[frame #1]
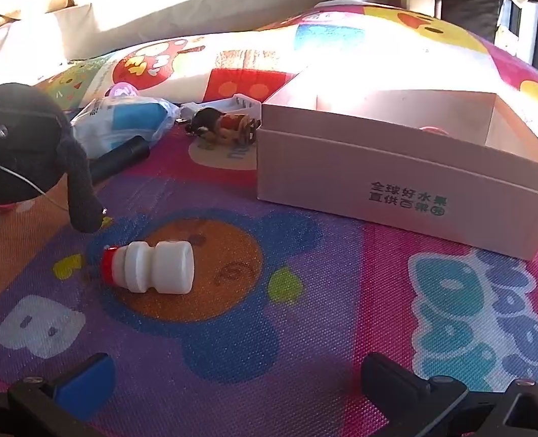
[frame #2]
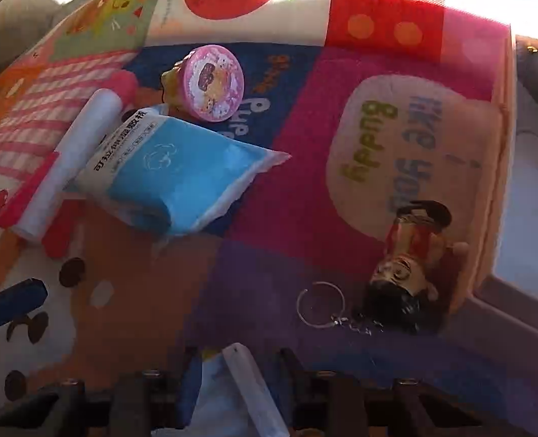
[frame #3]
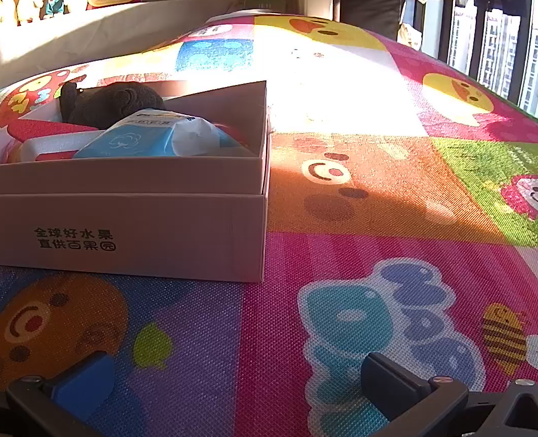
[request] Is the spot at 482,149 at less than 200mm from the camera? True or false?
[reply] False
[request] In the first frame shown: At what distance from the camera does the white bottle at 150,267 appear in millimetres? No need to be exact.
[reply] About 172mm
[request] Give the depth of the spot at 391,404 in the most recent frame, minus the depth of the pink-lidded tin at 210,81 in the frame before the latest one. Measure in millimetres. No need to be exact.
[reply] -140mm
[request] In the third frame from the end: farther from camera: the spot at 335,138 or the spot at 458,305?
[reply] The spot at 335,138
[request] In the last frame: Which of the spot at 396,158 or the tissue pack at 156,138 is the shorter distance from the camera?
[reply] The tissue pack at 156,138
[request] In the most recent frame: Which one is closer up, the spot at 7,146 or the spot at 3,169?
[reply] The spot at 3,169
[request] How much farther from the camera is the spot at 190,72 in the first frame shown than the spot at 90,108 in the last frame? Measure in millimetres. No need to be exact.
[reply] 201mm
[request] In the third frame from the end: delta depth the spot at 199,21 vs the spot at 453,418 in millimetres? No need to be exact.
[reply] About 1293mm
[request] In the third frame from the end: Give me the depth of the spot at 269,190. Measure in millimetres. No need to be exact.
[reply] About 252mm
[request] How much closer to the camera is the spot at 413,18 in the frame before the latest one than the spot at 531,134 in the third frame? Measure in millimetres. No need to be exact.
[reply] 137mm
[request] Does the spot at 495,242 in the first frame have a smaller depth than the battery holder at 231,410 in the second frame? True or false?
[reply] False
